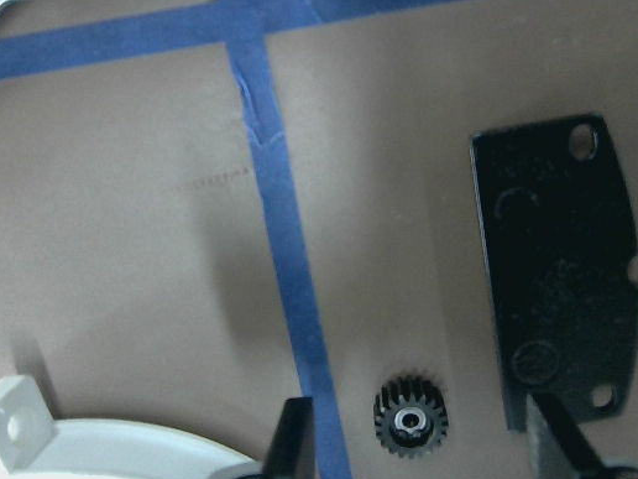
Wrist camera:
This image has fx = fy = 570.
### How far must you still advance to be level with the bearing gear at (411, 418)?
About 0.010 meters, forward only.

